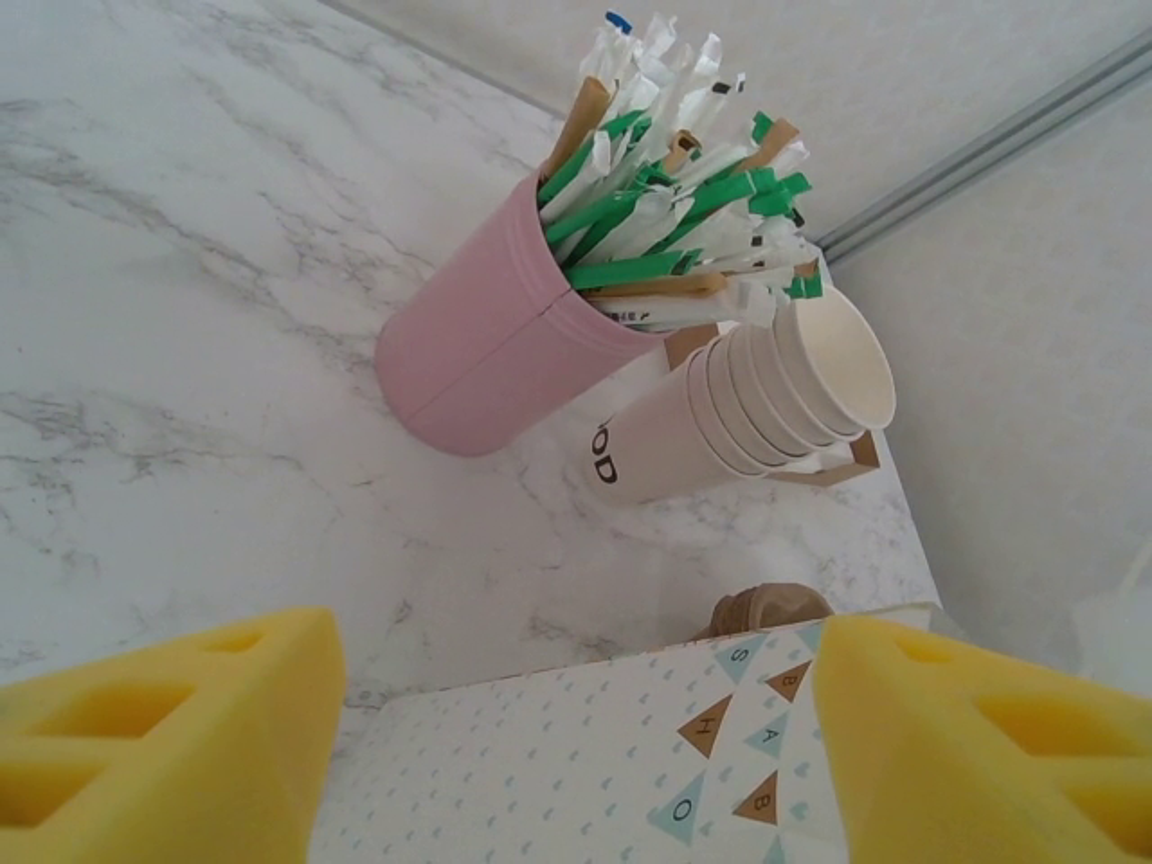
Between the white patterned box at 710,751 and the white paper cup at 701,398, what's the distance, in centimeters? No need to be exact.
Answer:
26 cm
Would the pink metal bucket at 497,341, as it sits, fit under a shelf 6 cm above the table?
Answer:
no
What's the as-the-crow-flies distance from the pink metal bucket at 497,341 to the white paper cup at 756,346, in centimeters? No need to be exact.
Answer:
14 cm
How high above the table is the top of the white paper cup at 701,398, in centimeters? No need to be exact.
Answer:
12 cm
